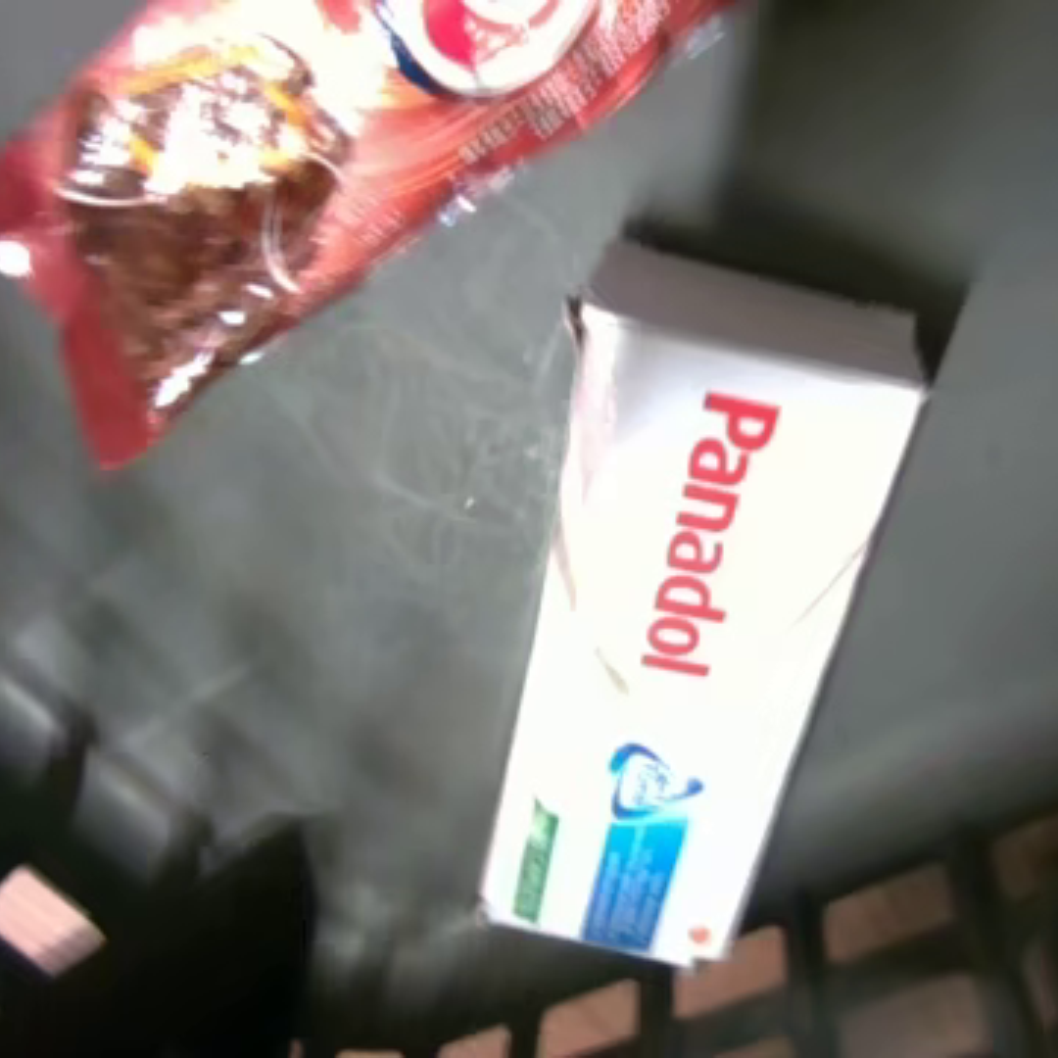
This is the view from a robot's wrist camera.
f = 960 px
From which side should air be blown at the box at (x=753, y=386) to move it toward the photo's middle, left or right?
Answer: Right.
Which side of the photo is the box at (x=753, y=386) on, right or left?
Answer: Right.
